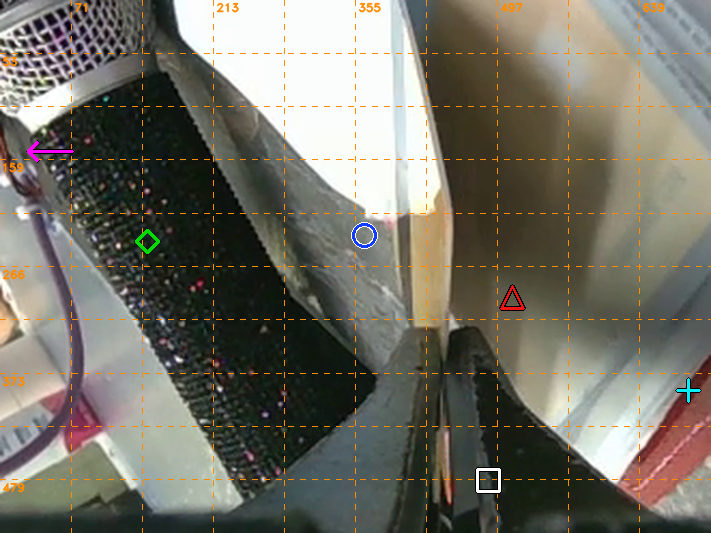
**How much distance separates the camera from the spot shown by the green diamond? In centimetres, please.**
24.4

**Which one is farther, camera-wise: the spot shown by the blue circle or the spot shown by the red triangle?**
spot shown by the blue circle

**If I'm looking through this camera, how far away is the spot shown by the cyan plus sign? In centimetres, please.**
12.1

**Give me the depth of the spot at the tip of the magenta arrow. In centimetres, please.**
46.1

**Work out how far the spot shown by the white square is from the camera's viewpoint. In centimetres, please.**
8.5

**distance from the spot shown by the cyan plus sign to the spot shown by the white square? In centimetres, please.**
4.9

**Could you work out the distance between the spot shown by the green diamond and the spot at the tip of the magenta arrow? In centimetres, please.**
24.5

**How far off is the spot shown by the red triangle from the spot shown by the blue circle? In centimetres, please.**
7.8

